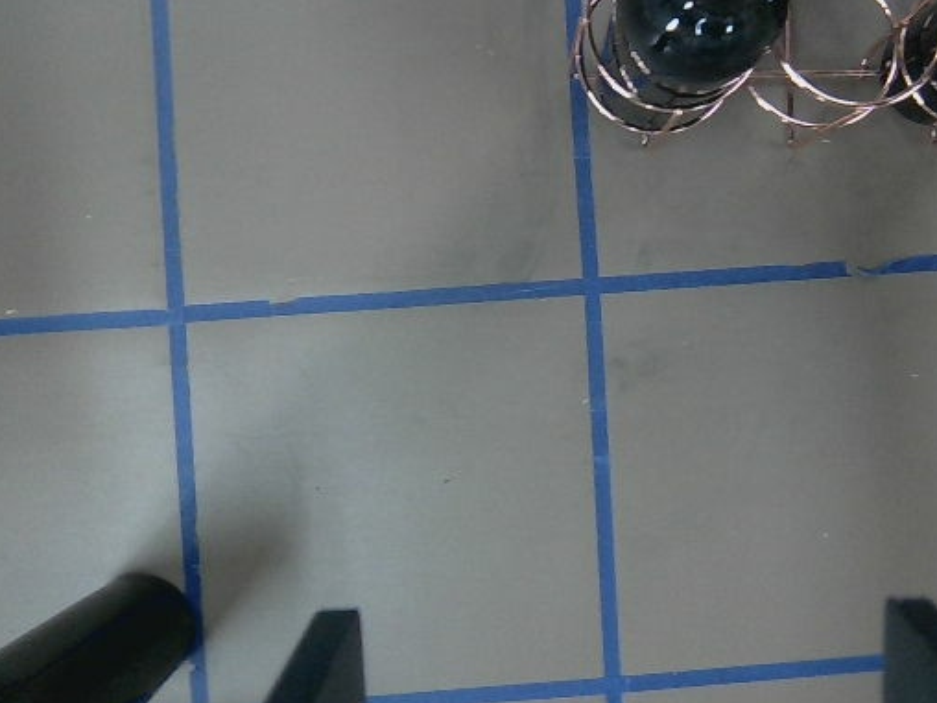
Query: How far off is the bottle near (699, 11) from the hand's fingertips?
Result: 243 mm
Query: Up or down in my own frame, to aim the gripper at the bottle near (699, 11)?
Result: up
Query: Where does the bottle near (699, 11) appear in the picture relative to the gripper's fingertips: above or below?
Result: above
